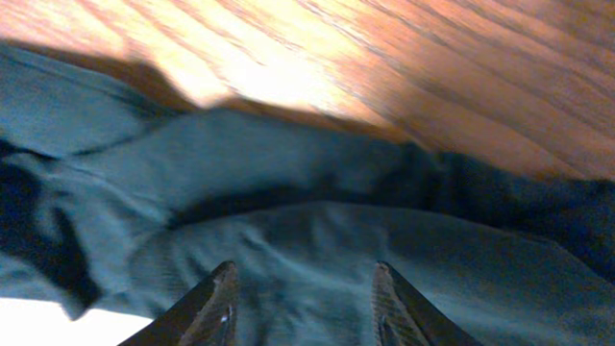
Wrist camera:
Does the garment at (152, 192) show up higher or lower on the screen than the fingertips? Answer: higher
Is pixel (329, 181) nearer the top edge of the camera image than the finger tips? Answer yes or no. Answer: yes
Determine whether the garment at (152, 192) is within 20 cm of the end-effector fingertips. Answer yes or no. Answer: yes
